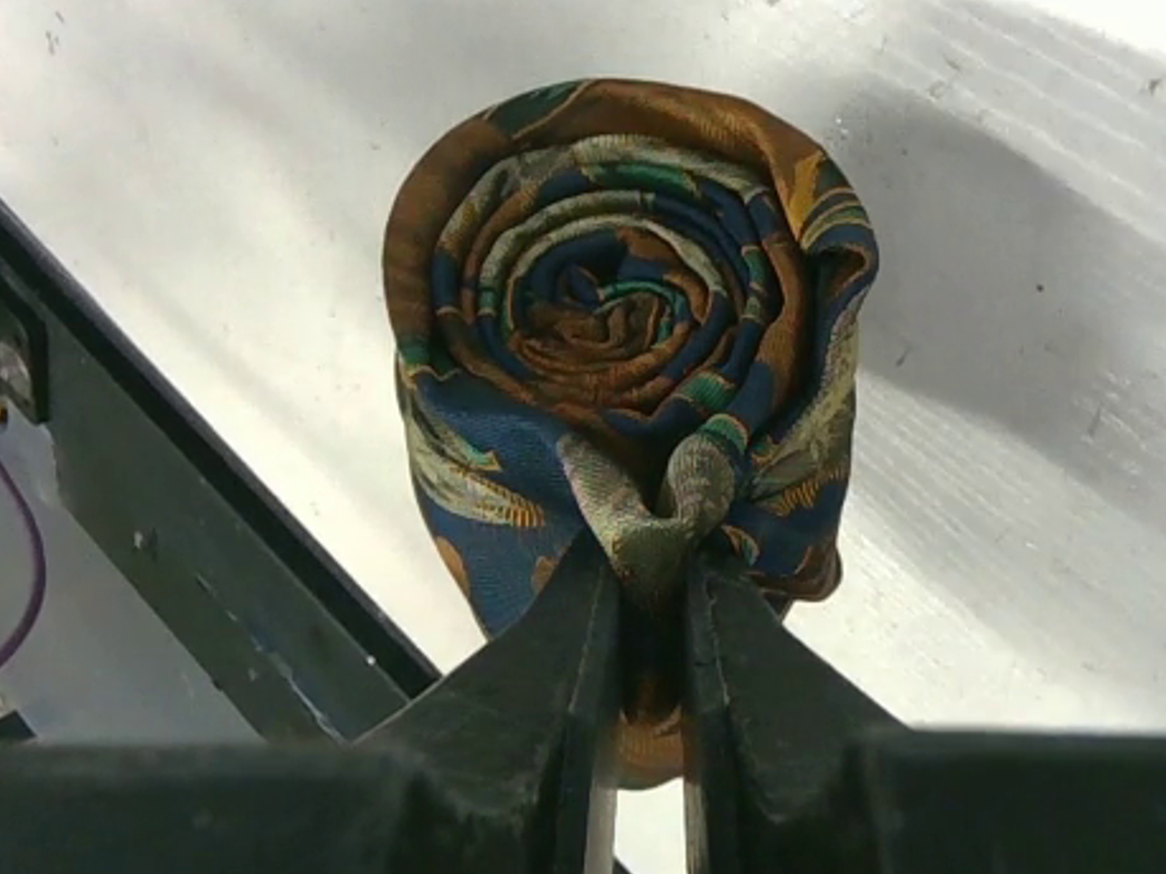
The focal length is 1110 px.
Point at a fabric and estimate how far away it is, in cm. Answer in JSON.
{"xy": [631, 240], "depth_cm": 15.2}
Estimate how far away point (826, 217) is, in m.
0.146
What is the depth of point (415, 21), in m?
0.270
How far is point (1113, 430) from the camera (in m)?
0.195
